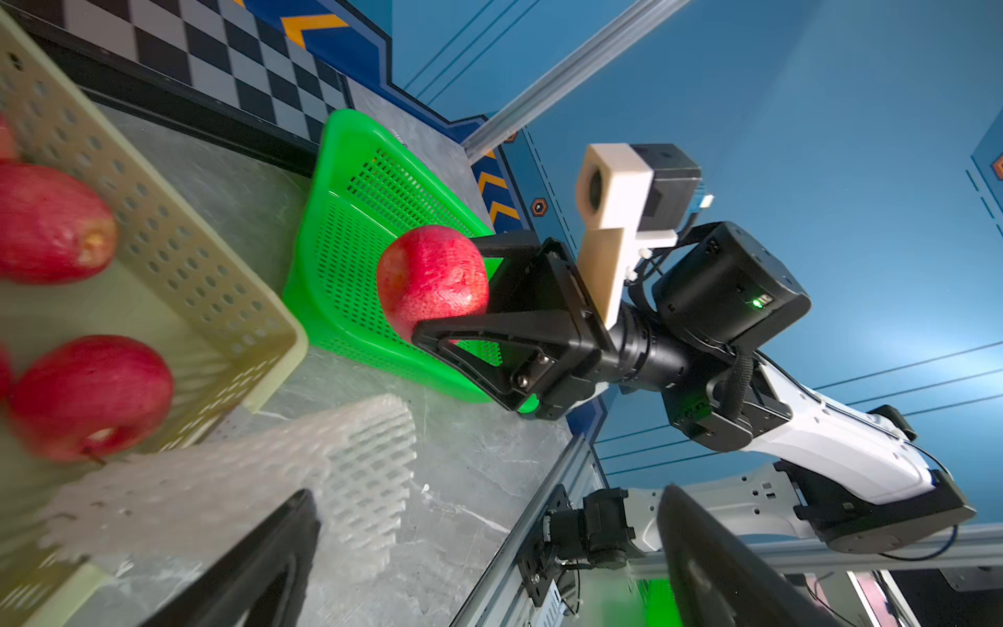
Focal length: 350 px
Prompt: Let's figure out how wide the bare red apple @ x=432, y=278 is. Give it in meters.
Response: 0.057 m, roughly.

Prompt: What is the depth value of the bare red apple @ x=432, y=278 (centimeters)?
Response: The camera is 17.1 cm from the bare red apple @ x=432, y=278.

